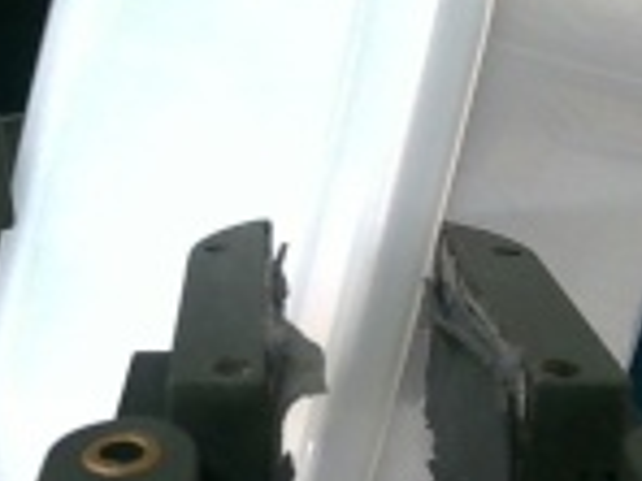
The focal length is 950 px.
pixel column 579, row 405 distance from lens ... 7.3 centimeters.
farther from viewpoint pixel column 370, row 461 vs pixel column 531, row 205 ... Pixel column 531, row 205.
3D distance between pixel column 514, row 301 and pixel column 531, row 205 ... 4.4 centimeters.
